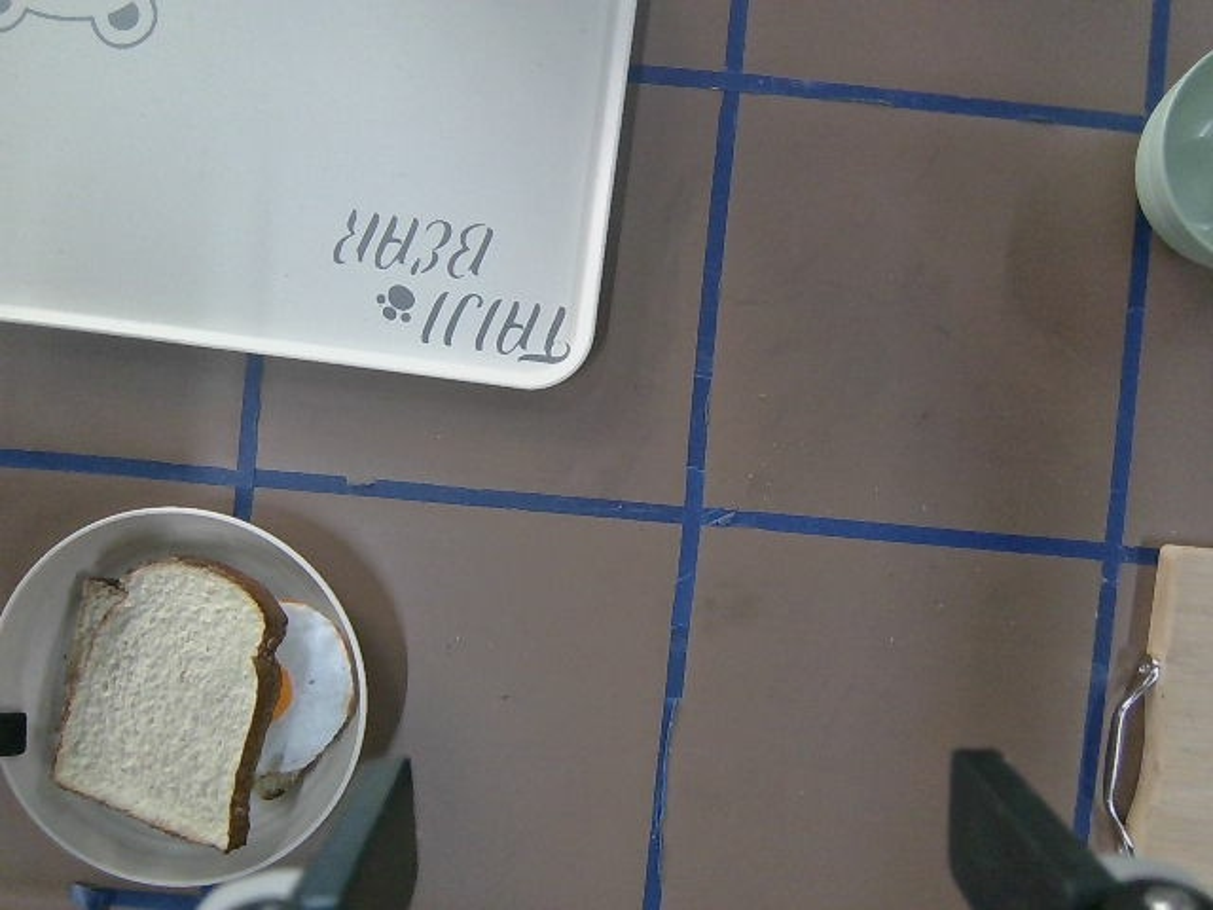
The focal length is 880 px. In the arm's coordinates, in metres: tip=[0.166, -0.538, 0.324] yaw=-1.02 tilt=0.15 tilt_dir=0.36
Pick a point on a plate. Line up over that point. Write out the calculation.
Plate: at (110, 842)
Going straight down, the gripper lands at: (619, 583)
Gap right in the picture ≈ -0.274 m
Gap up in the picture ≈ -0.130 m
Picture right, in the arm's axes = (cos(yaw), sin(yaw)) = (cos(-1.02), sin(-1.02)) = (0.523, -0.852)
Picture up, in the arm's axes = (-sin(yaw), cos(yaw)) = (0.852, 0.523)
Move = gap right × picture right + gap up × picture up = -0.274 × (0.523, -0.852) + (-0.130) × (0.852, 0.523) = (-0.254, 0.165) m
Goal = tip + move = (0.166, -0.538) + (-0.254, 0.165) = (-0.088, -0.373) m
Distance to move = √((-0.254)² + 0.165²) = 0.303 m
Lined up before moving (within 0.02 m)? 0.303 ≥ 0.02, so no
